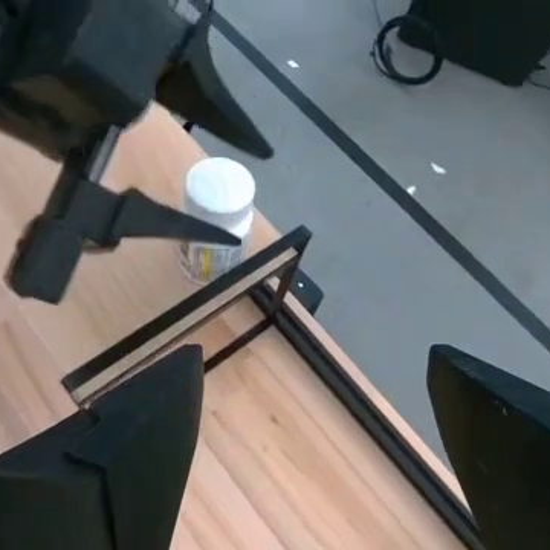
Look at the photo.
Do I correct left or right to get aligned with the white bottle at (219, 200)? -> To reach the white bottle at (219, 200), the hand has to go left.
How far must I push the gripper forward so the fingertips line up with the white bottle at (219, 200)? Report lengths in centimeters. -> Measured along the approach axis, the fingertips are short of the white bottle at (219, 200) by 20.5 cm.
